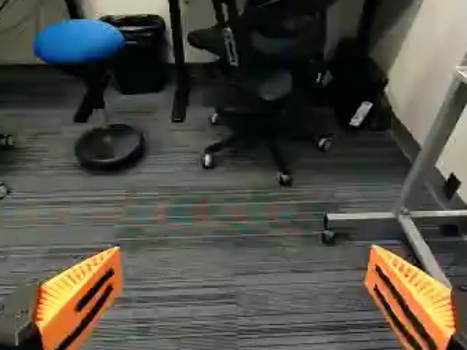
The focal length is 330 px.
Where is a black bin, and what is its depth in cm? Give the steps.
Location: (139, 69)
Opposite edges: (132, 15), (138, 93)
Apparent size = √((138 − 132)² + (93 − 15)²) = 78 px
True size ≈ 45.3 cm
Distance = focal length × true size / apparent size = 330 × 45.3 / 78 = 191.7 cm
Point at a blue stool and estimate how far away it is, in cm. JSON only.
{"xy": [76, 46], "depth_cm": 115.2}
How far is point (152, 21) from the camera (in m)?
1.957
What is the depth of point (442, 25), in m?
1.371
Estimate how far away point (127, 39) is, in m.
1.840
